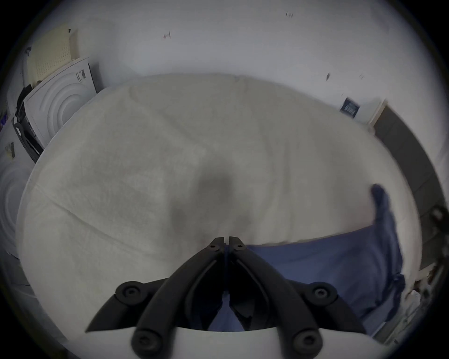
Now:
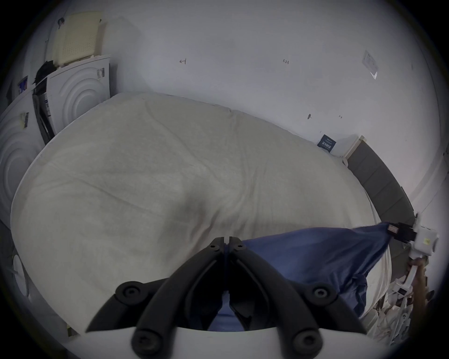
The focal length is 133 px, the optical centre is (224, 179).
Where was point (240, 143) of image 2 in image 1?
[256, 108]
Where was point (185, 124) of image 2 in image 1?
[176, 97]
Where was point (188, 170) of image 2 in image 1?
[179, 158]
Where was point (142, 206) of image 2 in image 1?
[113, 232]
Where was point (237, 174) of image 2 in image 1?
[261, 153]
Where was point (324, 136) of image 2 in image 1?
[347, 99]
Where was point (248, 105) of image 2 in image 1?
[254, 69]
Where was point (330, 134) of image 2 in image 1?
[353, 97]
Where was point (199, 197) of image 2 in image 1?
[201, 206]
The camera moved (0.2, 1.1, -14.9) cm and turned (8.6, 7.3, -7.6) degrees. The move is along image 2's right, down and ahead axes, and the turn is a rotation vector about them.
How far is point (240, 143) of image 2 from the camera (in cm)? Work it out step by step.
In image 1: (256, 108)
Lens distortion: too large to triangulate
Depth ≈ 51.6 cm
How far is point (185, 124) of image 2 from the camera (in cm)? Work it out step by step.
In image 1: (176, 97)
Lens distortion: too large to triangulate
Depth ≈ 50.0 cm
